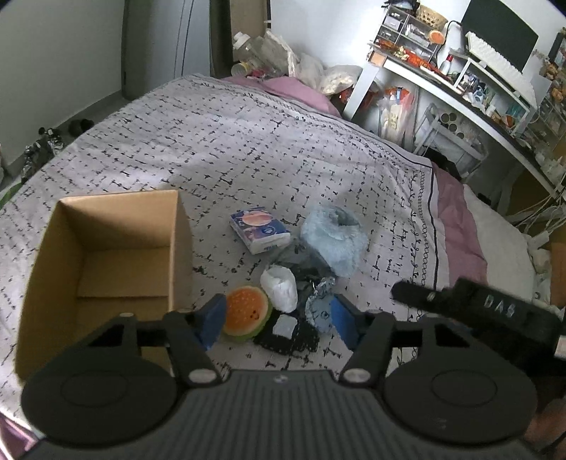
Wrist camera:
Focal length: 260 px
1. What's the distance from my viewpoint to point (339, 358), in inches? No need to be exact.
It's roughly 11 in from the lens.
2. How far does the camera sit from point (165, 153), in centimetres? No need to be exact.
Close to 42 cm.
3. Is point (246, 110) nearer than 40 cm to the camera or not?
no
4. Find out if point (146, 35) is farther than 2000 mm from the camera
no
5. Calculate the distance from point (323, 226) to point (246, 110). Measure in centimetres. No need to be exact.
Best guess: 40 cm.
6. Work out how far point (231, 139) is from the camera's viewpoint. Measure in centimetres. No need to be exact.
Close to 49 cm.
